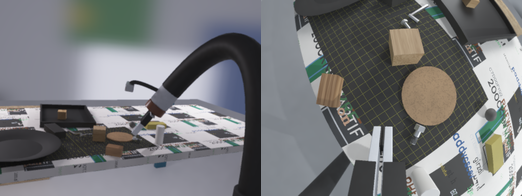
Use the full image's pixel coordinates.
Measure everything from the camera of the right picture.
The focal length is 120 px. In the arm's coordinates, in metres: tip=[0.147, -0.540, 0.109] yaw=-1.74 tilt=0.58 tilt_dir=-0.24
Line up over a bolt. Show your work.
Bolt: at (417, 133)
Spot straight below the gripper: (383, 125)
Offset right in the picture ≈ 0.053 m
Offset up in the picture ≈ -0.011 m
Picture right, in the arm's axes = (cos(yaw), sin(yaw)) = (cos(-1.74), sin(-1.74)) = (-0.168, -0.986)
Picture up, in the arm's axes = (-sin(yaw), cos(yaw)) = (0.986, -0.168)
Move = offset right × picture right + offset up × picture up = 0.053 × (-0.168, -0.986) + (-0.011) × (0.986, -0.168) = (-0.020, -0.050) m
Target = tip + move = (0.147, -0.540) + (-0.020, -0.050) = (0.127, -0.590) m
Length of the move = √((-0.020)² + (-0.050)²) = 0.054 m
Already lined up (within 0.02 m)? 0.054 ≥ 0.02, so no
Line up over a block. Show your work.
Block: at (329, 90)
Spot straight below the gripper: (383, 125)
Offset right in the picture ≈ -0.082 m
Offset up in the picture ≈ 0.053 m
Picture right, in the arm's axes = (cos(yaw), sin(yaw)) = (cos(-1.74), sin(-1.74)) = (-0.168, -0.986)
Picture up, in the arm's axes = (-sin(yaw), cos(yaw)) = (0.986, -0.168)
Move = offset right × picture right + offset up × picture up = -0.082 × (-0.168, -0.986) + 0.053 × (0.986, -0.168) = (0.066, 0.072) m
Target = tip + move = (0.147, -0.540) + (0.066, 0.072) = (0.213, -0.468) m
Length of the move = √(0.066² + 0.072²) = 0.098 m
Already lined up (within 0.02 m)? 0.098 ≥ 0.02, so no
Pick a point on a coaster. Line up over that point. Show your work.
Coaster: at (429, 95)
Spot straight below the gripper: (383, 125)
Offset right in the picture ≈ 0.074 m
Offset up in the picture ≈ 0.049 m
Picture right, in the arm's axes = (cos(yaw), sin(yaw)) = (cos(-1.74), sin(-1.74)) = (-0.168, -0.986)
Picture up, in the arm's axes = (-sin(yaw), cos(yaw)) = (0.986, -0.168)
Move = offset right × picture right + offset up × picture up = 0.074 × (-0.168, -0.986) + 0.049 × (0.986, -0.168) = (0.036, -0.081) m
Target = tip + move = (0.147, -0.540) + (0.036, -0.081) = (0.183, -0.621) m
Length of the move = √(0.036² + (-0.081)²) = 0.089 m
Already lined up (within 0.02 m)? 0.089 ≥ 0.02, so no
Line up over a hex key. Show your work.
Hex key: at (416, 12)
Spot straight below the gripper: (383, 125)
Offset right in the picture ≈ 0.061 m
Offset up in the picture ≈ 0.224 m
Picture right, in the arm's axes = (cos(yaw), sin(yaw)) = (cos(-1.74), sin(-1.74)) = (-0.168, -0.986)
Picture up, in the arm's axes = (-sin(yaw), cos(yaw)) = (0.986, -0.168)
Move = offset right × picture right + offset up × picture up = 0.061 × (-0.168, -0.986) + 0.224 × (0.986, -0.168) = (0.211, -0.098) m
Target = tip + move = (0.147, -0.540) + (0.211, -0.098) = (0.358, -0.638) m
Length of the move = √(0.211² + (-0.098)²) = 0.233 m
Already lined up (within 0.02 m)? 0.233 ≥ 0.02, so no
